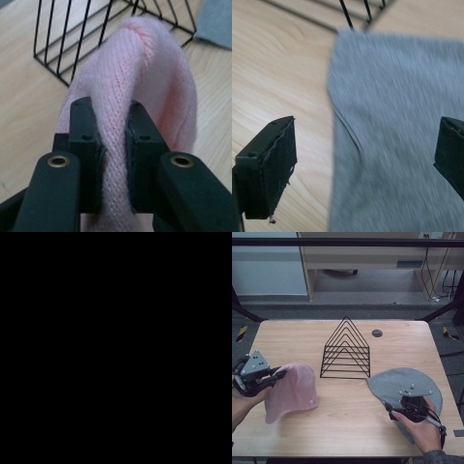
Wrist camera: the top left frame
Which of the point at (25,122) or the point at (152,9) is the shorter distance from the camera?
The point at (25,122).

In terms of distance to the camera, which is greater: the point at (60,224) or the point at (84,54)?
The point at (84,54).

depth from camera for the point at (71,176)
2.6 inches.

Find the distance between the point at (49,122) and the camera.
13.3 inches.

